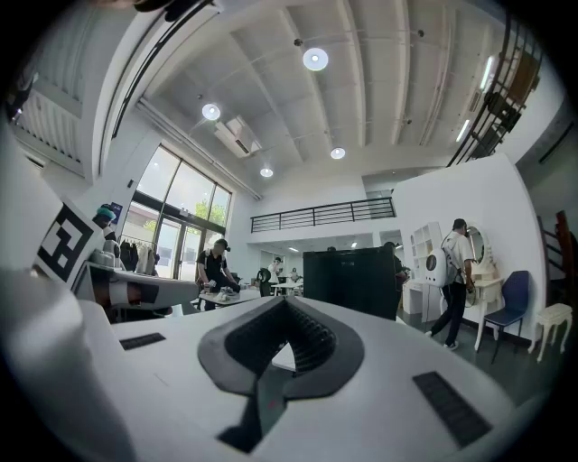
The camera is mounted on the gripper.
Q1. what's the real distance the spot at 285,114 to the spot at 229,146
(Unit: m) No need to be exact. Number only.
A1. 2.3

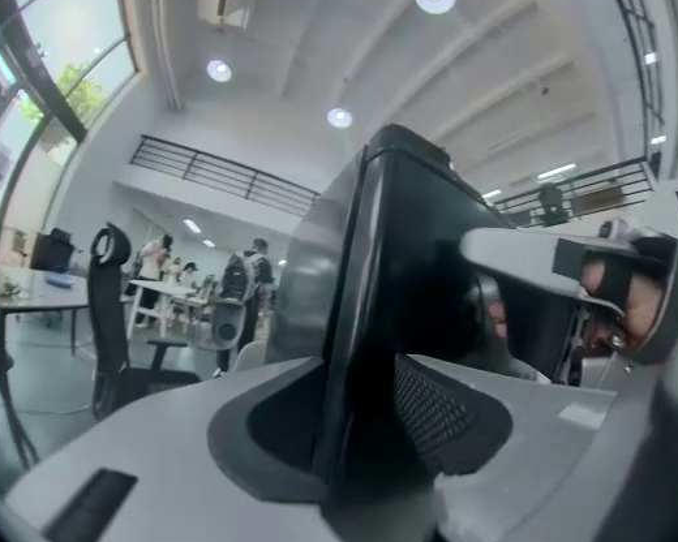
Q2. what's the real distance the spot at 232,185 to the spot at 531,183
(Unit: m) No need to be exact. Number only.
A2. 8.7

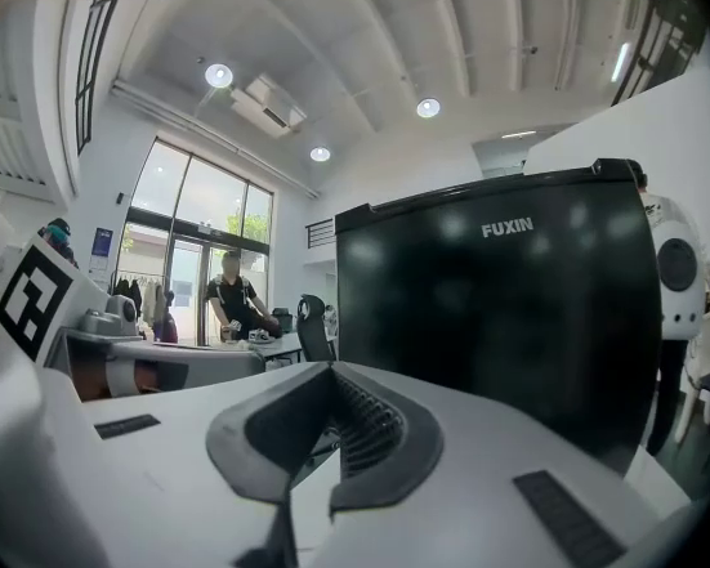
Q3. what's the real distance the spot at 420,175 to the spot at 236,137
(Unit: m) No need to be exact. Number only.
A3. 4.8

